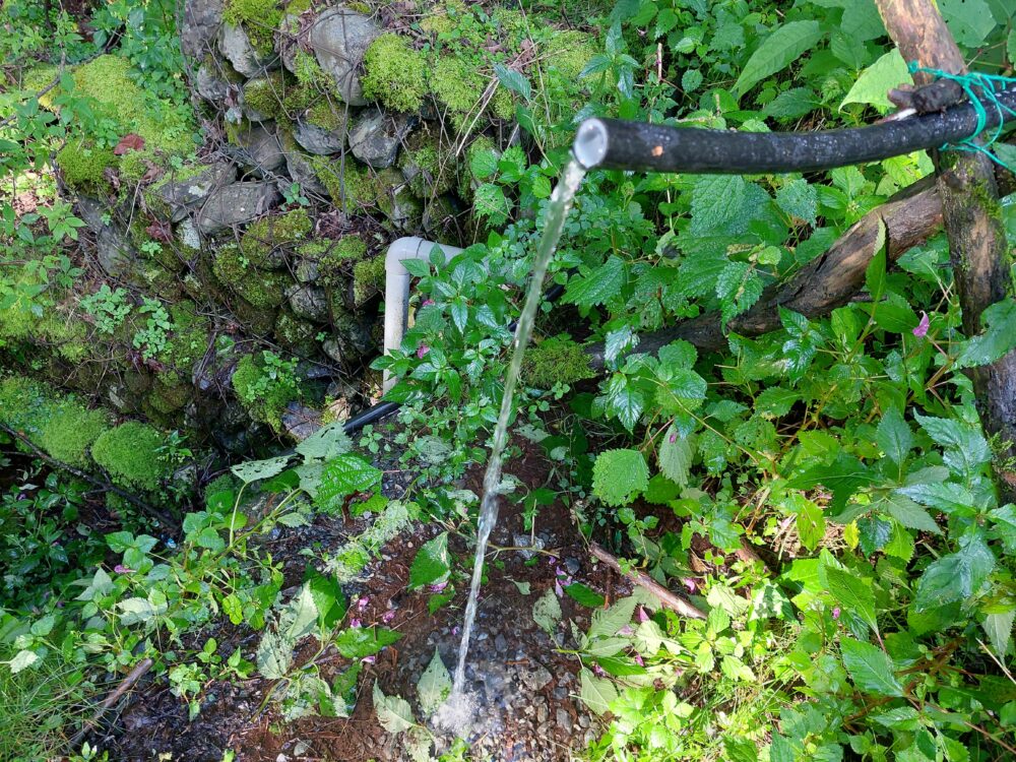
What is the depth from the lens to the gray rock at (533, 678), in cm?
194.7
